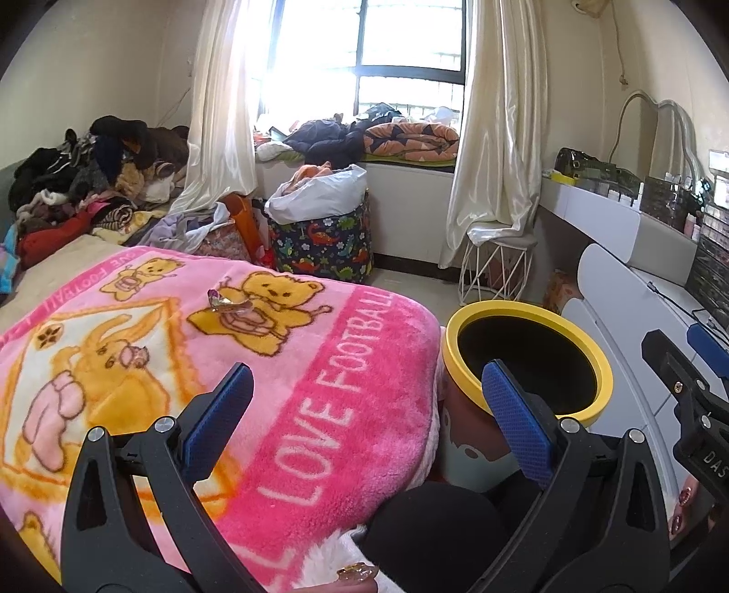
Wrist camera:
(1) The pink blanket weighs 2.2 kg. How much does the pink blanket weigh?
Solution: The pink blanket weighs 2.2 kg.
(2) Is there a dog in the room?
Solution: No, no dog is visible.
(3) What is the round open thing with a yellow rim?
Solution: It is a trash bin.
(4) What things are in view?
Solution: Bed, blanket, trash bin, curtains, window, clothes, stool, mirror, gripper fingers
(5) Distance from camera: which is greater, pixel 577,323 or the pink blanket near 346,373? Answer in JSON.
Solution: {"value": "pixel 577,323"}
